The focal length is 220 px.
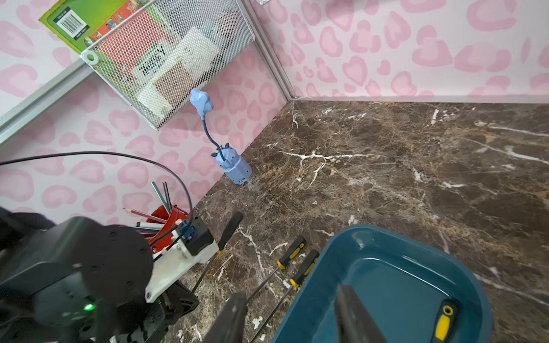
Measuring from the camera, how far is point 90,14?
456 millimetres

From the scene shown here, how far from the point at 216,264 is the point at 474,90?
60.6 cm

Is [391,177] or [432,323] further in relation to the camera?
[391,177]

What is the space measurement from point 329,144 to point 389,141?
0.134 meters

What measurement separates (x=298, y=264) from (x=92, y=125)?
1.858ft

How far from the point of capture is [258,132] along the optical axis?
31.67 inches

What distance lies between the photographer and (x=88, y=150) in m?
0.557

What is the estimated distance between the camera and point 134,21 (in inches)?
18.34

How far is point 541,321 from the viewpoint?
0.639ft

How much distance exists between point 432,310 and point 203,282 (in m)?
0.404

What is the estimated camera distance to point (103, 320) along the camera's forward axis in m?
0.191

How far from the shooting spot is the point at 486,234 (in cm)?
25.8

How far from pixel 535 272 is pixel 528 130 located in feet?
0.667

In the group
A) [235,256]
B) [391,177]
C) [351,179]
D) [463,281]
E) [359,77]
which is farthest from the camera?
[359,77]

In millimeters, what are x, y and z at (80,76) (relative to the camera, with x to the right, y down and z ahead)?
(-411, -187, 494)

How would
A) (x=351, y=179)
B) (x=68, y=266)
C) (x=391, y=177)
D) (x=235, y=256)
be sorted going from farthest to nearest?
(x=235, y=256)
(x=351, y=179)
(x=391, y=177)
(x=68, y=266)

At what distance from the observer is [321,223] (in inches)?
15.66

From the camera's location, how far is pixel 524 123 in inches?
12.36

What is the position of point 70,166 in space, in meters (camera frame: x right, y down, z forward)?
(-0.482, -0.009, 0.547)

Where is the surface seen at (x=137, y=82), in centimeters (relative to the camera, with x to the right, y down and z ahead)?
(-29.8, -18.2, 50.5)

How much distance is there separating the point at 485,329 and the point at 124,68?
663mm

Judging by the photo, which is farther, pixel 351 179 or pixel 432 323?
pixel 351 179

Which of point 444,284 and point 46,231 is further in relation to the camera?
point 444,284
